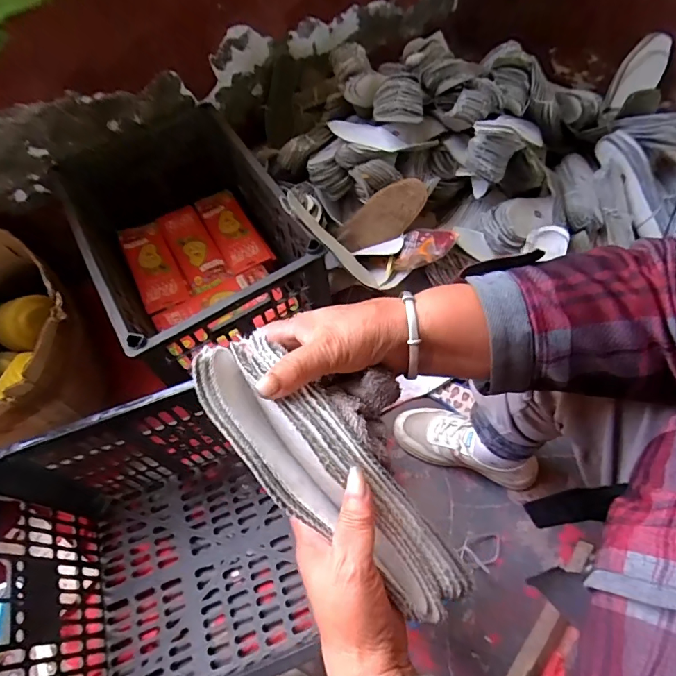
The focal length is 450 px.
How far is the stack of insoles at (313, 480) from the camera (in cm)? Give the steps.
Endpoints: (230, 342), (444, 617)
Real size: about 24.0 cm
Size in pixels = sqrt((444 - 230)^2 + (617 - 342)^2) = 348 px
Depth = focal length * real size / size in pixels = 450 * 24.0 / 348 = 31.0 cm
